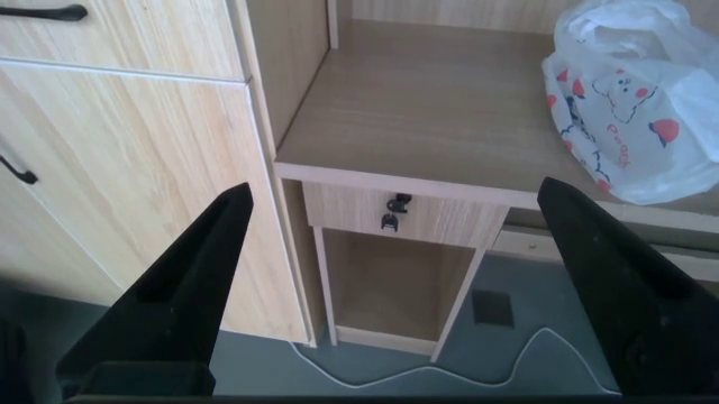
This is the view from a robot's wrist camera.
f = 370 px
What's the z-distance of the surface at <65, 314> from the camera?
[A] 68.1 in
[B] 40.6 in
-> B
Please compute the straight-line distance between the surface at <497, 194> and the bag located at <635, 101>.
[A] 6.9 in
[B] 29.5 in
[C] 3.3 in
[D] 14.3 in
-> A
nearer the camera? the bag located at <635, 101> or the drawer located at <392, 213>
[A] the drawer
[B] the bag
-> B
Compare the depth of the surface at <62, 216> and the surface at <546, 318>; which is closer to the camera?
[A] the surface at <546, 318>
[B] the surface at <62, 216>
-> B
For the surface at <455, 165> and the surface at <226, 349>, which is farther from the camera?
[A] the surface at <226, 349>
[B] the surface at <455, 165>
-> A
What depth would a depth sensor at the camera report for the surface at <497, 194>?
[A] 65.6 in
[B] 34.4 in
[C] 18.0 in
-> C
